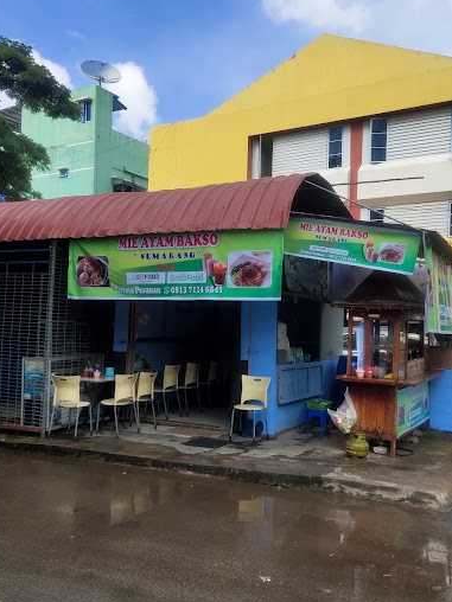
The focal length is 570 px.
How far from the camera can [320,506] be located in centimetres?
616

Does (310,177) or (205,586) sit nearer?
(205,586)

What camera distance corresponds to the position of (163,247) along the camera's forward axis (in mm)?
8675

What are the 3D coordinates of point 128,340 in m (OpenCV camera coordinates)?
(-1.75, 0.72, 10.37)

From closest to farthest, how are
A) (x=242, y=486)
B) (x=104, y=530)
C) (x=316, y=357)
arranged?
1. (x=104, y=530)
2. (x=242, y=486)
3. (x=316, y=357)

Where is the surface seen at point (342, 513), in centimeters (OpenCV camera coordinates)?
(123, 224, 593)

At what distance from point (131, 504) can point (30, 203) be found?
6431mm

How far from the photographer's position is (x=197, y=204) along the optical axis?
868 cm

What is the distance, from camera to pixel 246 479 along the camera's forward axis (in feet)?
23.3

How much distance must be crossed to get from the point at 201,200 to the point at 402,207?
1385 centimetres

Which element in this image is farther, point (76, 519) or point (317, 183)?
point (317, 183)

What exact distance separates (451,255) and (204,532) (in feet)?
19.2

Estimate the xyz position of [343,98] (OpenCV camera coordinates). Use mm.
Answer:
(4436, -7627, 21460)

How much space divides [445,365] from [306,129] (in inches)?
589

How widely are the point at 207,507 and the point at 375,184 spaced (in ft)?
55.3

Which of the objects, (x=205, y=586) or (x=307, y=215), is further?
(x=307, y=215)

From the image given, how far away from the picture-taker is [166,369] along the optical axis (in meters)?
10.1

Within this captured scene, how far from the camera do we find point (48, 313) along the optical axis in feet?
30.6

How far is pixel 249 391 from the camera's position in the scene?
877 centimetres

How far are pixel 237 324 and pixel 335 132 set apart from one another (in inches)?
498

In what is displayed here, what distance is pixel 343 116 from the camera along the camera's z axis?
21.4 m

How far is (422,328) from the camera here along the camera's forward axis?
9.39 meters

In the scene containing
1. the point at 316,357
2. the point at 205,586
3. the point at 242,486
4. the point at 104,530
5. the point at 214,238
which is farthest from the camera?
the point at 316,357
